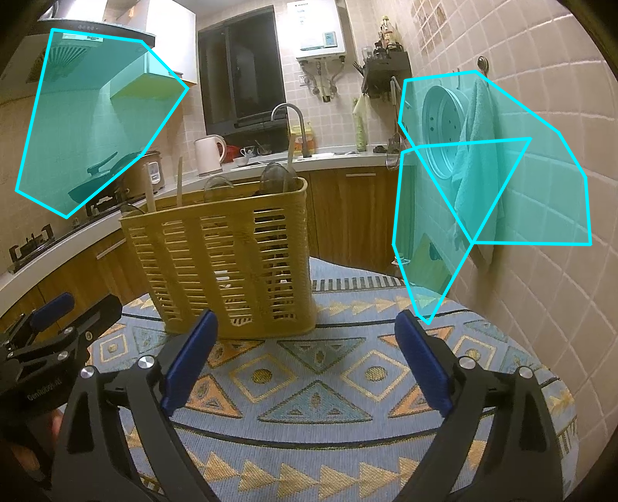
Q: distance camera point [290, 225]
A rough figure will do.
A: Relative to the camera, point [290, 225] sits at a depth of 19 centimeters.
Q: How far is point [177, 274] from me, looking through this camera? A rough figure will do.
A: Relative to the camera, point [177, 274] sits at a depth of 20 centimeters.
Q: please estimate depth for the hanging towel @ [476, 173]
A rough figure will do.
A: The estimated depth of the hanging towel @ [476, 173] from the camera is 36 centimeters.
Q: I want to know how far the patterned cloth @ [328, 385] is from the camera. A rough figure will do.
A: The picture puts the patterned cloth @ [328, 385] at a depth of 18 centimeters.
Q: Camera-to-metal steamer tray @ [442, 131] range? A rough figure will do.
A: From the viewpoint of this photo, the metal steamer tray @ [442, 131] is 58 centimeters away.
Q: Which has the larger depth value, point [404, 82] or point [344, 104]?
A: Of point [404, 82] and point [344, 104], the camera is farther from point [344, 104].
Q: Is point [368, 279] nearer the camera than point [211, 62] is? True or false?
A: True.
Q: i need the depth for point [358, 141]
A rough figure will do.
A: From where the picture was taken, point [358, 141] is about 146 centimeters away.
